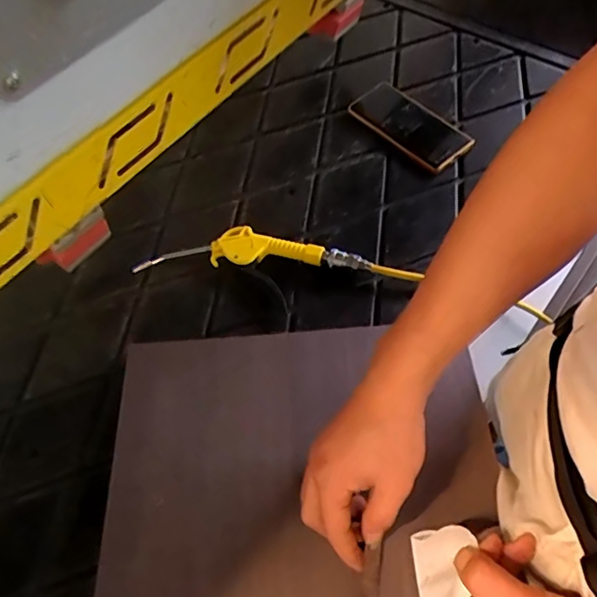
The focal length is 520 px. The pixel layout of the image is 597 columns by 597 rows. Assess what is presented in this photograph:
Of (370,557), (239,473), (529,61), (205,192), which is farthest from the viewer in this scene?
(529,61)

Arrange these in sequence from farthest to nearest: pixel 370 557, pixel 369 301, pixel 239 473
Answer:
pixel 369 301, pixel 239 473, pixel 370 557

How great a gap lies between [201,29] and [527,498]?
412mm

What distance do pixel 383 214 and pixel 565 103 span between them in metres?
0.309

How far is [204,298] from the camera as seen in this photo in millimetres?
600

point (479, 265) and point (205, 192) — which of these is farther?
point (205, 192)

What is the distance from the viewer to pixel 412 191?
0.647m

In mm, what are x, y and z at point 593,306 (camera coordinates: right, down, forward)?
(191, 5, 336)

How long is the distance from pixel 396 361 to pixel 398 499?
0.103m

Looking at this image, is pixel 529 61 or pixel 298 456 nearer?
pixel 298 456

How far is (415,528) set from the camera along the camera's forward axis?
43.4 centimetres

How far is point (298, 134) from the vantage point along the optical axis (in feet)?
2.348

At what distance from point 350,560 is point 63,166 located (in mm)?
349

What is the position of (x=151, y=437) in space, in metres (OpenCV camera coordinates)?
(-0.136, 0.129, 0.483)

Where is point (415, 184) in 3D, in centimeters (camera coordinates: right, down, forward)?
(14.6, -14.2, 65.1)

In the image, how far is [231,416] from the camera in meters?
0.497

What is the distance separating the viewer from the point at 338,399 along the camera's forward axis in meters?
0.502

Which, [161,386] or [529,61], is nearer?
[161,386]

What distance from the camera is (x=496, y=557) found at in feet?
1.193

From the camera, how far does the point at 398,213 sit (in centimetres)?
63.4

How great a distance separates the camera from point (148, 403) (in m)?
0.498

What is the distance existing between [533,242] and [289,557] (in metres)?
0.305

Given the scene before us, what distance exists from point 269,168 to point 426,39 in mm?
352
